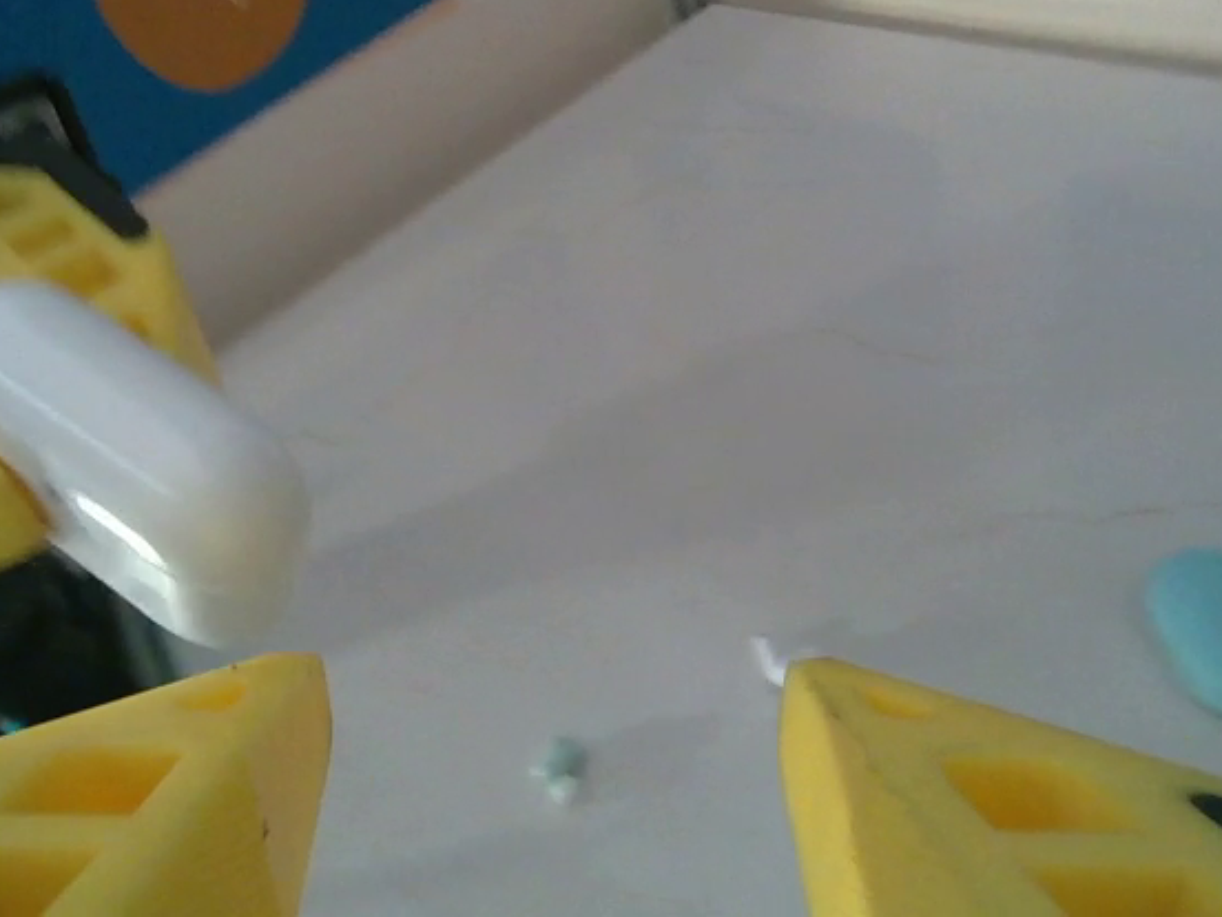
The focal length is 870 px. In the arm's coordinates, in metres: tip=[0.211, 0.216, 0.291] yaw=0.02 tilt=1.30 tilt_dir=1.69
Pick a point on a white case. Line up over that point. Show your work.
White case: at (116, 452)
Where the gripper would land: below the picture
Gap right in the picture ≈ -0.047 m
Gap up in the picture ≈ 0.026 m
Picture right, in the arm's axes = (cos(yaw), sin(yaw)) = (cos(0.02), sin(0.02)) = (1.000, 0.020)
Picture up, in the arm's axes = (-sin(yaw), cos(yaw)) = (-0.020, 1.000)
Move = gap right × picture right + gap up × picture up = -0.047 × (1.000, 0.020) + 0.026 × (-0.020, 1.000) = (-0.048, 0.025) m
Target = tip + move = (0.211, 0.216) + (-0.048, 0.025) = (0.163, 0.241) m
Distance to move = √((-0.048)² + 0.025²) = 0.054 m
Lined up to begin with (within 0.02 m)? 0.054 ≥ 0.02, so no
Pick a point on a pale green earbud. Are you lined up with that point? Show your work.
Pale green earbud: at (558, 763)
Where the gripper would land: below the picture
Gap right in the picture ≈ -0.096 m
Gap up in the picture ≈ 0.117 m
Picture right, in the arm's axes = (cos(yaw), sin(yaw)) = (cos(0.02), sin(0.02)) = (1.000, 0.020)
Picture up, in the arm's axes = (-sin(yaw), cos(yaw)) = (-0.020, 1.000)
Move = gap right × picture right + gap up × picture up = -0.096 × (1.000, 0.020) + 0.117 × (-0.020, 1.000) = (-0.098, 0.115) m
Target = tip + move = (0.211, 0.216) + (-0.098, 0.115) = (0.113, 0.331) m
Distance to move = √((-0.098)² + 0.115²) = 0.151 m
Lined up (within 0.02 m)? 0.151 ≥ 0.02, so no
